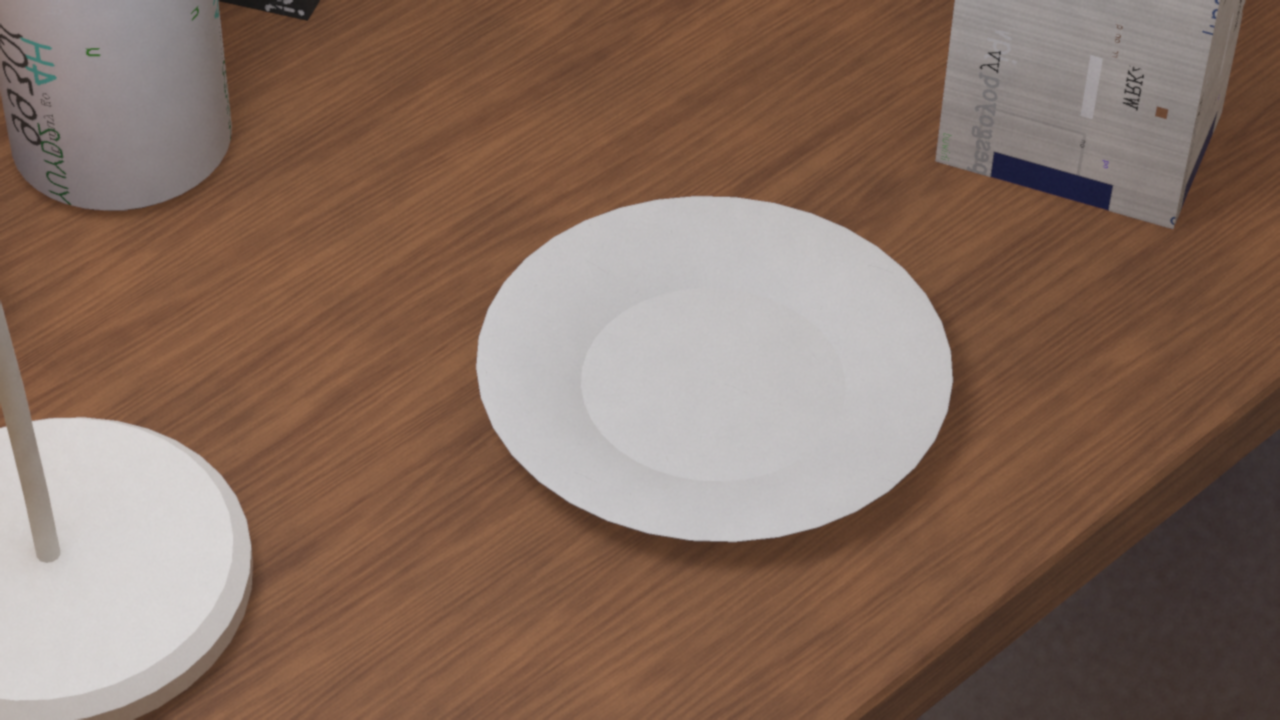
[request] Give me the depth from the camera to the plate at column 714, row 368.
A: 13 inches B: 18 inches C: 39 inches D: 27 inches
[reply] C
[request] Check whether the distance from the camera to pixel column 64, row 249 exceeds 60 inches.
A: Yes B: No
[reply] B
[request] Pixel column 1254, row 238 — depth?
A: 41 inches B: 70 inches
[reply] A
